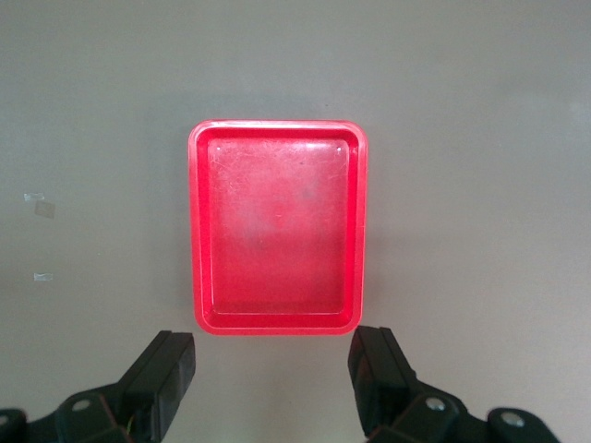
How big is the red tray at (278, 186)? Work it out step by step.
Physical size: about 33.0 cm
Opposite edges: (277, 121), (277, 333)
Apparent size = 333 - 121 = 212 px
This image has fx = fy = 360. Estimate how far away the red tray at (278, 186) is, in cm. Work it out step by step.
Depth = focal length * physical size / apparent size = 360 * 33.0 / 212 = 56.0 cm
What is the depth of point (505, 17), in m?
0.533
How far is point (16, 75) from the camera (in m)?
0.533
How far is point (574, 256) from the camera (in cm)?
59.1
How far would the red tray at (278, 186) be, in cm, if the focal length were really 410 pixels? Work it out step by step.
Depth = focal length * physical size / apparent size = 410 * 33.0 / 212 = 63.8 cm
